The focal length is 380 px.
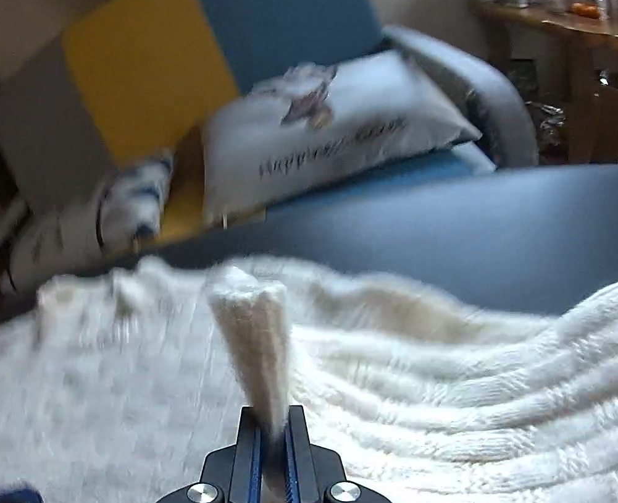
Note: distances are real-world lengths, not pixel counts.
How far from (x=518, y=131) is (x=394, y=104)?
261 millimetres

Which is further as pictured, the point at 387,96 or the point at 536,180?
the point at 387,96

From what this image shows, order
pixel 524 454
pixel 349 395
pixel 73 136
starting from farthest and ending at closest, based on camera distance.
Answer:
1. pixel 73 136
2. pixel 349 395
3. pixel 524 454

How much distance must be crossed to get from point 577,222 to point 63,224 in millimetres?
916

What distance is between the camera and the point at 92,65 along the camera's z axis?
0.789m

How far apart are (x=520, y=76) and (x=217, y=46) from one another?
0.909 metres

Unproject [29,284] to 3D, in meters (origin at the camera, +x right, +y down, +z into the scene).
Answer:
(-0.669, 0.052, 0.733)

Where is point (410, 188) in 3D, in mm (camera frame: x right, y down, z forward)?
(84, -54, 305)

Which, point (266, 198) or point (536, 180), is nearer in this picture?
point (536, 180)

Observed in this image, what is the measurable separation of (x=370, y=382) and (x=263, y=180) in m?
0.566

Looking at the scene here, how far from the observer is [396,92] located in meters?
0.665

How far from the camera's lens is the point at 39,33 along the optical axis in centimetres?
87.0

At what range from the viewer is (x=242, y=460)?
0.276 feet

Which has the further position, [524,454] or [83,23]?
[83,23]

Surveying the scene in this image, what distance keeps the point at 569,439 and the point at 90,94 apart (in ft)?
3.607

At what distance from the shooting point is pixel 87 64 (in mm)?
788

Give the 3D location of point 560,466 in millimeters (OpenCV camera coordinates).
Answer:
(111, 83, 115)

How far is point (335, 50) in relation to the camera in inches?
31.95

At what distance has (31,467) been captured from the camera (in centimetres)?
17.8

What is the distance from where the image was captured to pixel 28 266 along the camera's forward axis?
727 mm

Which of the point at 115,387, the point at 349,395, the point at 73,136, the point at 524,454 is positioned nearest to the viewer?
the point at 524,454

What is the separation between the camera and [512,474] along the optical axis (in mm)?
120

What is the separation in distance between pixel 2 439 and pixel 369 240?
0.336 meters
